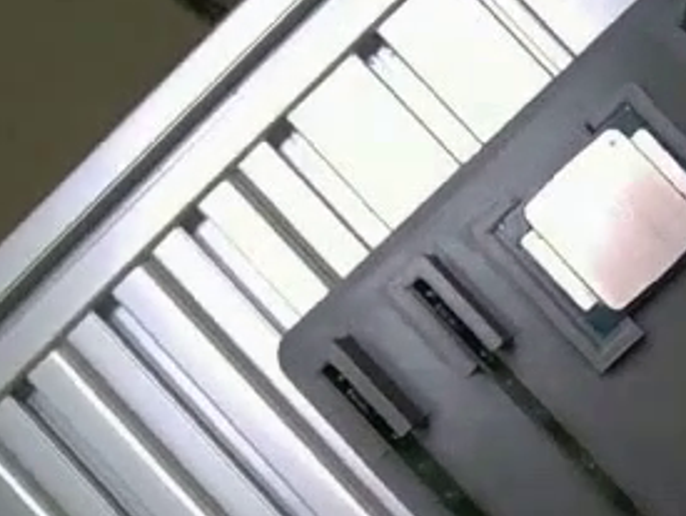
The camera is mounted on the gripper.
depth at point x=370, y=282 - 30.6 cm
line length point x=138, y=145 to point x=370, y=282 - 8.9 cm
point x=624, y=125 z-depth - 28.1 cm
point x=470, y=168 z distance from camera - 30.2 cm
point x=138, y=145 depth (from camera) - 33.4 cm
